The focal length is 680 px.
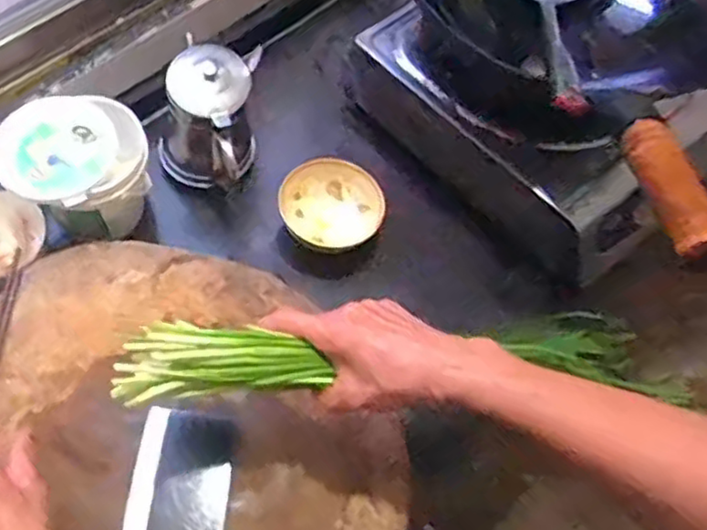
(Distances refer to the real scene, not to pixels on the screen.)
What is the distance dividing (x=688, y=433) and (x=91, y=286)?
0.488m

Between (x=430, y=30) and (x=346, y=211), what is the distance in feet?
0.740

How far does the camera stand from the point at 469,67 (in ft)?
2.631

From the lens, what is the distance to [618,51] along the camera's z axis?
2.548 feet

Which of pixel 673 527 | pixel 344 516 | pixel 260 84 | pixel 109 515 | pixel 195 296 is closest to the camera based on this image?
pixel 673 527

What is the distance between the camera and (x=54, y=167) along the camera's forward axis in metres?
0.637

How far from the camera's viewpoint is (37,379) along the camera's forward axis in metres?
0.585

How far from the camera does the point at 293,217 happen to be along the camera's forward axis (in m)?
0.791

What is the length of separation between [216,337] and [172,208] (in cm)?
37.4

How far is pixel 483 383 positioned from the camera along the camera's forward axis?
0.474 meters

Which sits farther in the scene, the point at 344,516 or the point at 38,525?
the point at 344,516

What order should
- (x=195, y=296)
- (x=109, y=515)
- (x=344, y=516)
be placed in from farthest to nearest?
(x=195, y=296), (x=344, y=516), (x=109, y=515)

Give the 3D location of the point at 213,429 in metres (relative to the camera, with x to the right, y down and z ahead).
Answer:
(-0.125, 0.146, 0.596)

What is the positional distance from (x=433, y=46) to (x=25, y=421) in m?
0.593

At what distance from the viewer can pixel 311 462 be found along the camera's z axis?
2.016ft

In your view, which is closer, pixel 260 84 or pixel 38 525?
pixel 38 525

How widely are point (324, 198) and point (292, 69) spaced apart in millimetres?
260

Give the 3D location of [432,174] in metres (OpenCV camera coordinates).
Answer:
(0.083, -0.104, 0.820)

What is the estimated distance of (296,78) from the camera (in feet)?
3.179

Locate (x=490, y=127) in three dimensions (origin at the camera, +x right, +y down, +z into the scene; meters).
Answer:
(0.137, -0.147, 0.770)

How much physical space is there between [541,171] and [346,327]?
1.138ft

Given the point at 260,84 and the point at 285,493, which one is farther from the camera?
the point at 260,84

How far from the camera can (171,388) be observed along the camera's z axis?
467mm
